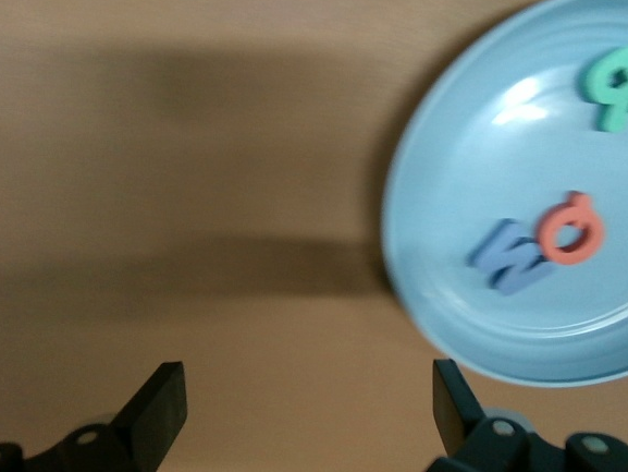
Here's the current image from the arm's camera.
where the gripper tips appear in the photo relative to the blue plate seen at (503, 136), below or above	below
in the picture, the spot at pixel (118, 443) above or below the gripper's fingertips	below
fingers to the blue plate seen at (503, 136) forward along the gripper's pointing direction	5.0 cm
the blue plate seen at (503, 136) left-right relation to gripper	right
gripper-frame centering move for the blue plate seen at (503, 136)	9.2 cm right, 9.1 cm up
